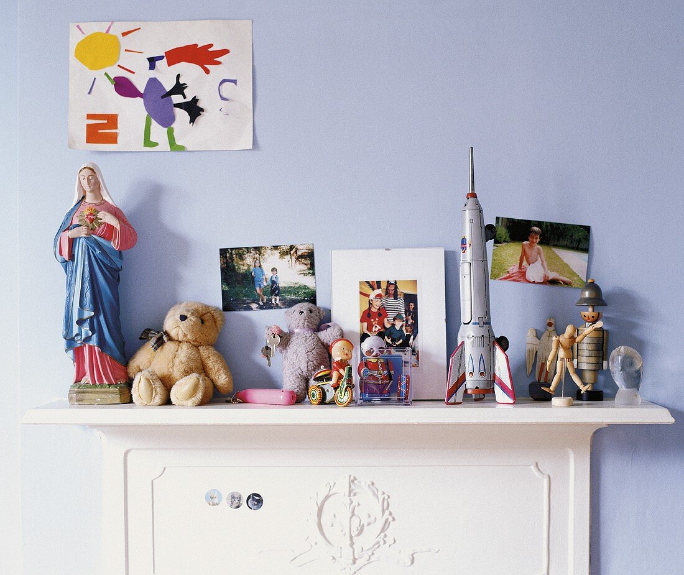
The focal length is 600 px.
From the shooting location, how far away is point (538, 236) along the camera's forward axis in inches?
49.1

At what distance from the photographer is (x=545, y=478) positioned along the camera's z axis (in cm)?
121

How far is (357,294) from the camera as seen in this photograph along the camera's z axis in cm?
125

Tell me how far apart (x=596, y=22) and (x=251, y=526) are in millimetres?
1277

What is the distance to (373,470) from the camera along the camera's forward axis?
1.22 metres

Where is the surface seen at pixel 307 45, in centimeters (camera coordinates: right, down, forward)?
(-7, -52, 127)

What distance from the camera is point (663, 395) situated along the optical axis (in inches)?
48.7

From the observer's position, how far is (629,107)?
125 centimetres

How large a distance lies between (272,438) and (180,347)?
10.4 inches

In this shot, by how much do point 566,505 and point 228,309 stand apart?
2.64 ft

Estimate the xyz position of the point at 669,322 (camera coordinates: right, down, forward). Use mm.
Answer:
(683, 74, 1245)

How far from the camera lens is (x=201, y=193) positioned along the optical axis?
4.19ft

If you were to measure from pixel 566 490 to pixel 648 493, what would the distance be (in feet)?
0.59

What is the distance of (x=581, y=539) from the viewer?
1.21 meters

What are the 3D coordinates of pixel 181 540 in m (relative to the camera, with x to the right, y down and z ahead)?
(-0.33, 0.52, 1.24)

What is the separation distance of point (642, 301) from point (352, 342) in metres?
0.61

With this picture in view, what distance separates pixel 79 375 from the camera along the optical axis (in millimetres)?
1194

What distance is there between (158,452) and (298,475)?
293 millimetres
